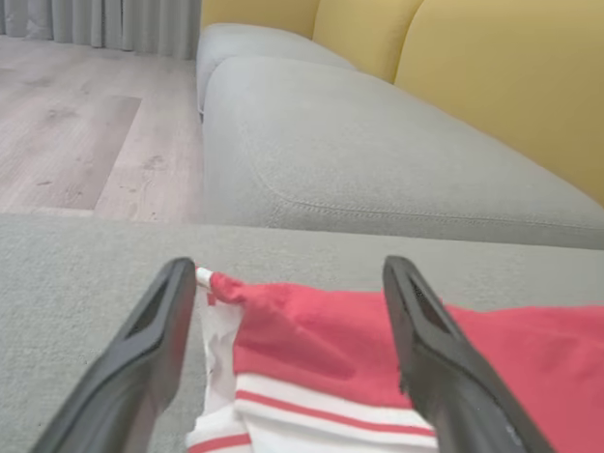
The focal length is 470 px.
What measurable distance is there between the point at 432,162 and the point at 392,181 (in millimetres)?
95

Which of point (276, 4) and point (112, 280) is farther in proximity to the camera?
point (276, 4)

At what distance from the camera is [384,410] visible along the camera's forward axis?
0.181 m

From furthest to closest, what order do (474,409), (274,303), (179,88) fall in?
1. (179,88)
2. (274,303)
3. (474,409)

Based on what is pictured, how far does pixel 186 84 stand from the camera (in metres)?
2.557

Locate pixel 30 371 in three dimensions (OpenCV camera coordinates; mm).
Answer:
(-118, 63, 197)

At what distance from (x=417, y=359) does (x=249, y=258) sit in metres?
0.247

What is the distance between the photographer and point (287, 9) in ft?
8.352

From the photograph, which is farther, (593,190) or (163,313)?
(593,190)

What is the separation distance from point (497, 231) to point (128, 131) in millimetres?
1438

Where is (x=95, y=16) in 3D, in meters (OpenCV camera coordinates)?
(-1.384, -1.404, 3.112)

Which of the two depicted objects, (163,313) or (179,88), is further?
(179,88)

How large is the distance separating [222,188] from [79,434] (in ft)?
2.139

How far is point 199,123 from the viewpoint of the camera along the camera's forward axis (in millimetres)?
1933

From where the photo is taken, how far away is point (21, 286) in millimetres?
253

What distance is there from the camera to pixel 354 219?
544mm

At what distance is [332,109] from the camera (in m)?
0.849

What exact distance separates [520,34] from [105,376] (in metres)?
1.132

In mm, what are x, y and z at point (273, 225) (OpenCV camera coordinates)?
(-33, -1, 544)

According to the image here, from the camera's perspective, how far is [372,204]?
557 mm

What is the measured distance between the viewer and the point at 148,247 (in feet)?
1.046

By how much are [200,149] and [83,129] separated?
41.3cm

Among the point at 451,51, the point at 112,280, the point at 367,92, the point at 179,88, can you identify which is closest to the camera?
the point at 112,280
